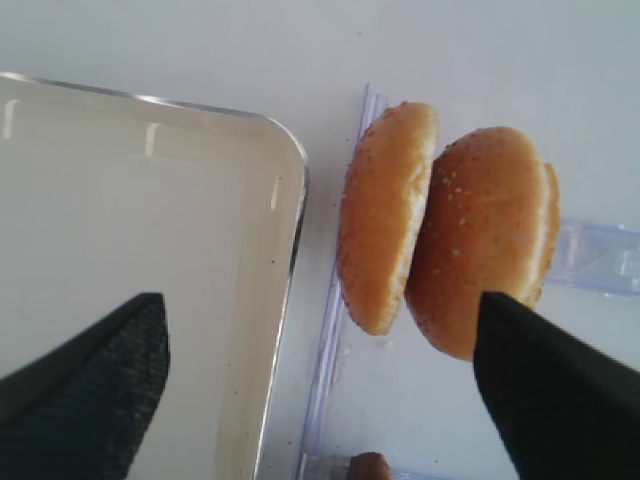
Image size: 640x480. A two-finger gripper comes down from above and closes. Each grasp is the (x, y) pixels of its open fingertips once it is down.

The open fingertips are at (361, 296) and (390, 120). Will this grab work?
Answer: No

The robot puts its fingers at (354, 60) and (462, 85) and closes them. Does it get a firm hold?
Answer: No

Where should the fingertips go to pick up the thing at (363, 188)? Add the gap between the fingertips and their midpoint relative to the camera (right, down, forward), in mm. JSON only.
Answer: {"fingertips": [[311, 203], [435, 228]], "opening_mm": 48, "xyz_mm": [19, -3, 185]}

